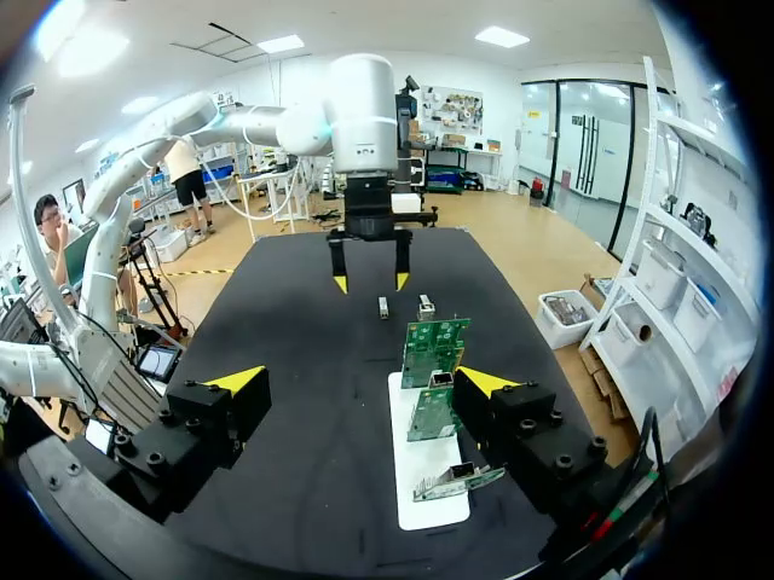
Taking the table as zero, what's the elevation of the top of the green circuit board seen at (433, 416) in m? 0.142 m
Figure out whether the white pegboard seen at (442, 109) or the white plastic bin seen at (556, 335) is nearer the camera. the white plastic bin
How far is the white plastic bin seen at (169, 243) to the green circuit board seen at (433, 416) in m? 3.129 m
